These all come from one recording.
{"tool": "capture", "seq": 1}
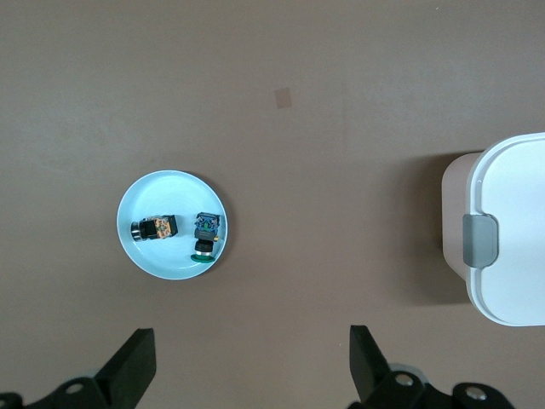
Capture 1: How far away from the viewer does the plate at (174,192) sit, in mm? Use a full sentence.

Looking through the camera, the plate at (174,192) is about 550 millimeters away.

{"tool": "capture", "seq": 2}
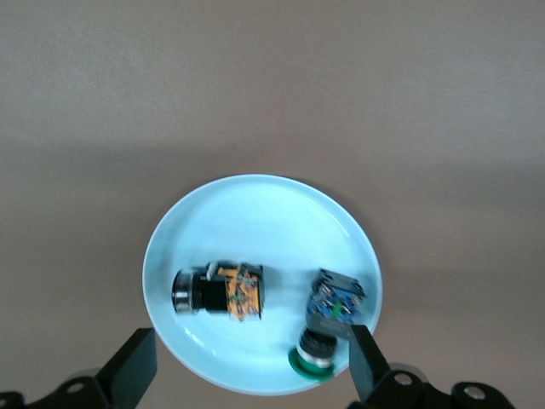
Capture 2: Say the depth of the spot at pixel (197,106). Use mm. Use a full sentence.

The camera sees the spot at pixel (197,106) at a depth of 244 millimeters.

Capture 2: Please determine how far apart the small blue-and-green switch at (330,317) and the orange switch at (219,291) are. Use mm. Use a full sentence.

Measured point to point, the small blue-and-green switch at (330,317) and the orange switch at (219,291) are 84 millimeters apart.

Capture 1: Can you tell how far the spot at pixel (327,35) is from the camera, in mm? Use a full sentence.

The z-distance from the camera to the spot at pixel (327,35) is 502 millimeters.

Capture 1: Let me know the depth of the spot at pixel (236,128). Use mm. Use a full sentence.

The spot at pixel (236,128) appears at a camera distance of 531 millimeters.

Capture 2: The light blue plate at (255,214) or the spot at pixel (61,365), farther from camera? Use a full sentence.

Depth comparison of the light blue plate at (255,214) and the spot at pixel (61,365): the farther is the spot at pixel (61,365).

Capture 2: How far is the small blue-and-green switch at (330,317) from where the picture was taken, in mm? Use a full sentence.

Looking through the camera, the small blue-and-green switch at (330,317) is about 240 millimeters away.

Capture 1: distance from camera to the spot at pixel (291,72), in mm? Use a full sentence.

The photo places the spot at pixel (291,72) at a depth of 513 millimeters.

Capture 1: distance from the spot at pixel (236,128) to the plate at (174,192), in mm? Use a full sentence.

The distance of the spot at pixel (236,128) from the plate at (174,192) is about 147 millimeters.

